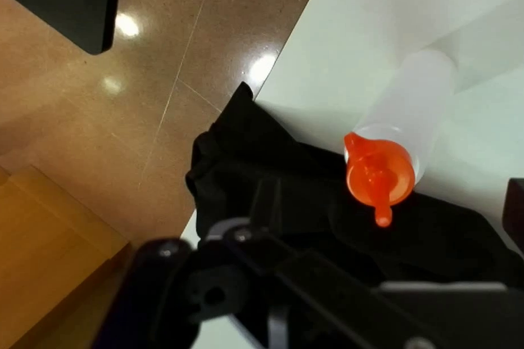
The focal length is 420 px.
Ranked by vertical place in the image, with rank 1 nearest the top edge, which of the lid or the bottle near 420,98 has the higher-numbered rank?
The lid.
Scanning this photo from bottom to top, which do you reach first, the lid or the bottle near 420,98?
The lid.
